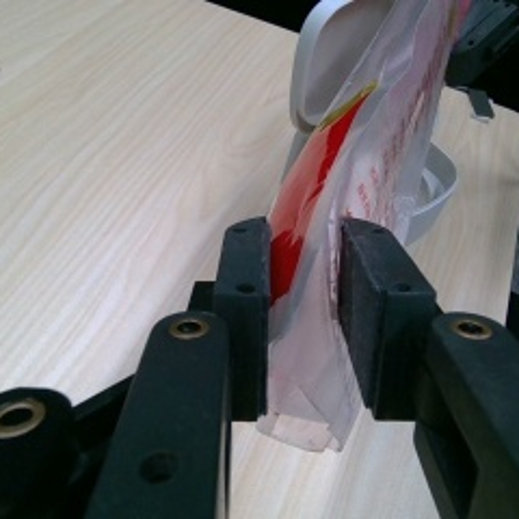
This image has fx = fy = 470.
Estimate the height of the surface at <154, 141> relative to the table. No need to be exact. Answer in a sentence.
Its height is 0 cm.

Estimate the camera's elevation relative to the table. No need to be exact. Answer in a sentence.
The camera is at 29 cm.

